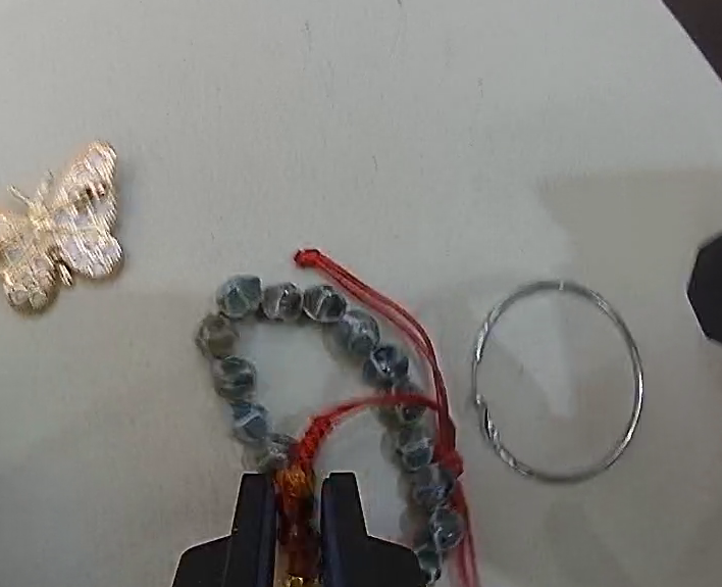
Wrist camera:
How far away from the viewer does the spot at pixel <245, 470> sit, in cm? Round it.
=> Somewhere near 13 centimetres.
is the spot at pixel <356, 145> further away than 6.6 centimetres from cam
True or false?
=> true
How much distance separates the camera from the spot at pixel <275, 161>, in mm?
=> It's about 147 millimetres away.
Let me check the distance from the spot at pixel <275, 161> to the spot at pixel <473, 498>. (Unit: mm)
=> That's roughly 92 millimetres.
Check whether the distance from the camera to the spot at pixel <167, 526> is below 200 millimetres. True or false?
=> true
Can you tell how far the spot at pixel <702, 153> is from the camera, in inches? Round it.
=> Close to 7 inches.
